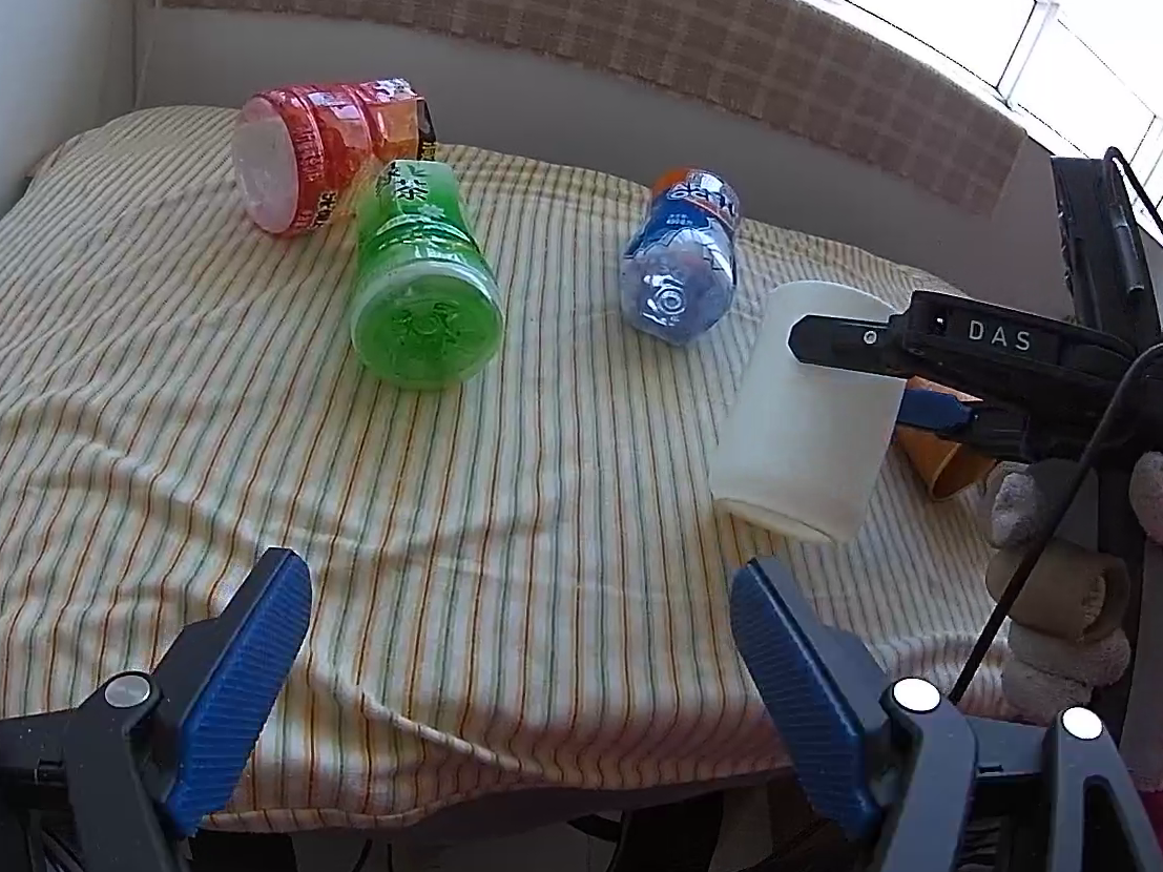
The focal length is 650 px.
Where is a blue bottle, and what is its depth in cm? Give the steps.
Position in the image: (678, 274)
Edges: (636, 235), (736, 276)
Span in the image = sqrt((736 - 636)^2 + (276 - 235)^2) = 108 px
Actual span ≈ 5.6 cm
Depth = focal length * actual span / span in the image = 650 * 5.6 / 108 = 33.7 cm
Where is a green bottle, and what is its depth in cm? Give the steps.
Position in the image: (427, 322)
Edges: (356, 274), (492, 274)
Span in the image = 492 - 356 = 136 px
Actual span ≈ 5.5 cm
Depth = focal length * actual span / span in the image = 650 * 5.5 / 136 = 26.3 cm
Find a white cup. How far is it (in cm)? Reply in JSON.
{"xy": [806, 435], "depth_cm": 22.8}
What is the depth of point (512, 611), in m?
0.22
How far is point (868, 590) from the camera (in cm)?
25.9
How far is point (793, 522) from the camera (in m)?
0.24
